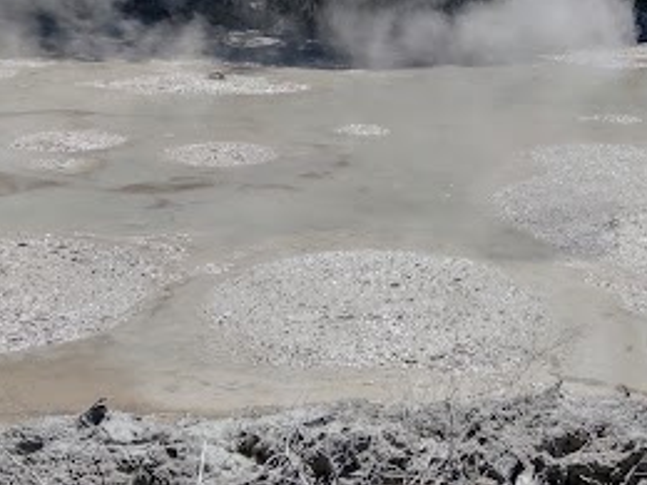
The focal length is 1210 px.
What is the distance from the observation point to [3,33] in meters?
17.4

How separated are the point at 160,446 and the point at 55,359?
229 centimetres

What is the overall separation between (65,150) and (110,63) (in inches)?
193

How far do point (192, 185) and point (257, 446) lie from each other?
582 centimetres

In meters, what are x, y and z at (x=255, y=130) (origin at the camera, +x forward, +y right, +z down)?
(12.56, -0.70, -1.17)

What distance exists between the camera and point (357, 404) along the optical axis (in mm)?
5979

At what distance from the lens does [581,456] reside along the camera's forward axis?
4.63 metres

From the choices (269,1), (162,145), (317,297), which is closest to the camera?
(317,297)

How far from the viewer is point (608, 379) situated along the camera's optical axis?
6762mm

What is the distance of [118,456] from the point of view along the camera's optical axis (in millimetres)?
5049

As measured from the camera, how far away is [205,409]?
21.3 ft

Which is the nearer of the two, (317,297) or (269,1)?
(317,297)

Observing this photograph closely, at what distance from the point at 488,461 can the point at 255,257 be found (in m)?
4.31

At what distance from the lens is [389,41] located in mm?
17837

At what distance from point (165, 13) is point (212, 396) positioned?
42.6 ft

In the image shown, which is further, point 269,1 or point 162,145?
point 269,1

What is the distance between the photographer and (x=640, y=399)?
20.3ft

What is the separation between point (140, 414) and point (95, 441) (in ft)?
4.03

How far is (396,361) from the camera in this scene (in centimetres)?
694

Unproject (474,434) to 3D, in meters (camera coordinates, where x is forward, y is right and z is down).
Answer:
(4.91, 0.61, 0.77)

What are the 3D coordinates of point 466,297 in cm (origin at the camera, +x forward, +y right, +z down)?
(785, 93, 35)

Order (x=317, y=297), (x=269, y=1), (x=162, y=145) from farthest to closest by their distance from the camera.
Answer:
(x=269, y=1) → (x=162, y=145) → (x=317, y=297)
